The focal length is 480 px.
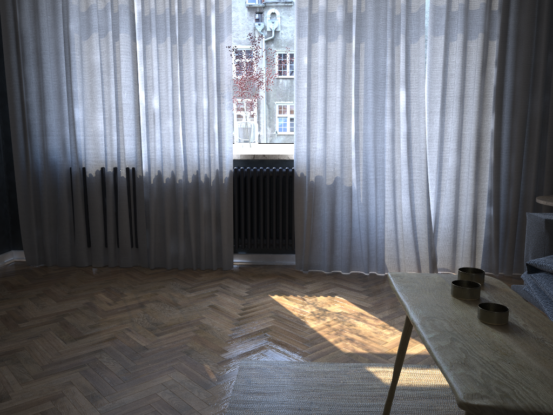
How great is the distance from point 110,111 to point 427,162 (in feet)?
7.40

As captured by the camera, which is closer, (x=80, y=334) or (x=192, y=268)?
(x=80, y=334)

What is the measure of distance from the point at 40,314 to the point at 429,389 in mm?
2039

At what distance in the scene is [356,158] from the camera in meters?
3.29

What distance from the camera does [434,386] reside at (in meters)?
1.85

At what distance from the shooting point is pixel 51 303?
9.16ft

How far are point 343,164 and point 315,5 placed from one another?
1.06 meters

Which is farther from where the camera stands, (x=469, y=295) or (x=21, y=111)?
(x=21, y=111)

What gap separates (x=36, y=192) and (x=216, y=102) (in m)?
1.50

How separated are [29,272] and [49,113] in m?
1.15

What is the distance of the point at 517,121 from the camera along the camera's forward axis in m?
3.21

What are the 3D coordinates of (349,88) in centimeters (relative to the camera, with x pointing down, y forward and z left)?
(-85, 322, -49)

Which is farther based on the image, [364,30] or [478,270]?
[364,30]

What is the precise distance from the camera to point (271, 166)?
11.7ft

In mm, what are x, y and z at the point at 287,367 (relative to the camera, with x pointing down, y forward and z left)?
(638, 2002, -44)

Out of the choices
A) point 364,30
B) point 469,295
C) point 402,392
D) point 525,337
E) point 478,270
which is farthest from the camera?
point 364,30

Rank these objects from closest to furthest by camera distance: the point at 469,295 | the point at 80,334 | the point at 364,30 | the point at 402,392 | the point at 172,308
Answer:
1. the point at 469,295
2. the point at 402,392
3. the point at 80,334
4. the point at 172,308
5. the point at 364,30

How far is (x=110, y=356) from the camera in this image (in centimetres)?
211

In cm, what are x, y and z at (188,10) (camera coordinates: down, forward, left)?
(-139, 325, 60)

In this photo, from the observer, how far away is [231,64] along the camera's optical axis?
3.31 metres

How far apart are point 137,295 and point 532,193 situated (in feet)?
8.82

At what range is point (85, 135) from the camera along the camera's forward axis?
3.41m

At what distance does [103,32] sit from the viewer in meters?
3.31
